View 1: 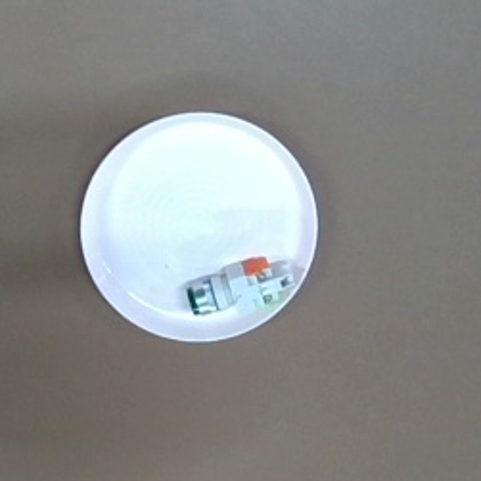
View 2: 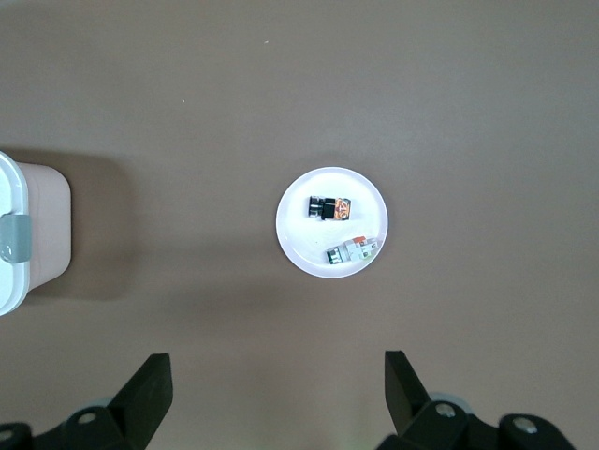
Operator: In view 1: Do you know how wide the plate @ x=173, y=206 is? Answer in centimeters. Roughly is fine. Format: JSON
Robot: {"estimate_cm": 19}
